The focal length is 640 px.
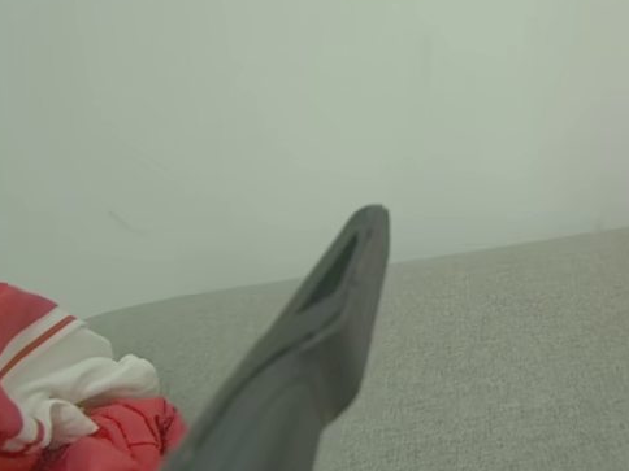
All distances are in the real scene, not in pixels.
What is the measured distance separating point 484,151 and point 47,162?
420 mm

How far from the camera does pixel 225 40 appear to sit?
0.613 metres

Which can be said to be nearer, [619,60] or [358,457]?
[358,457]

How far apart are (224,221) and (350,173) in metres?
0.138

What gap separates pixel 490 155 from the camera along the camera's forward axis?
606 mm

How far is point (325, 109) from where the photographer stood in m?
0.621

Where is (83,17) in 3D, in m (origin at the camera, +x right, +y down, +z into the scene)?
(-0.198, -0.194, 0.629)

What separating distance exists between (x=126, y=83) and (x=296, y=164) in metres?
0.167

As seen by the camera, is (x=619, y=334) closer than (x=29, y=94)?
Yes

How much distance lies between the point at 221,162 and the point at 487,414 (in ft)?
1.399

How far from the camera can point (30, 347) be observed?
368 mm

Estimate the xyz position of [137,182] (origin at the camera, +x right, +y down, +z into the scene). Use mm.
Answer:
(-165, -53, 689)

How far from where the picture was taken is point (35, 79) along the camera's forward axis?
0.664 metres

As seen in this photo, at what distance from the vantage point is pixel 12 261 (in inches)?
29.69

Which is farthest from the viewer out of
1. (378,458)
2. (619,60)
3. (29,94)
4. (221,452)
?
(29,94)

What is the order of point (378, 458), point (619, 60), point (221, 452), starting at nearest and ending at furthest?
1. point (221, 452)
2. point (378, 458)
3. point (619, 60)

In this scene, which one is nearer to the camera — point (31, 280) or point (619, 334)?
point (619, 334)

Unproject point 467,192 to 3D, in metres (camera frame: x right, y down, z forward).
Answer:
(0.151, -0.043, 0.627)

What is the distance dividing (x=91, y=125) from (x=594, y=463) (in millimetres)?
562

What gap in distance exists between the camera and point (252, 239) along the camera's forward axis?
69.4cm

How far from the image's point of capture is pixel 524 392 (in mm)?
312

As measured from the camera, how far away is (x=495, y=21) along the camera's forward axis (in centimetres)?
55.3

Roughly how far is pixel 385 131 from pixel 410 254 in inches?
5.28
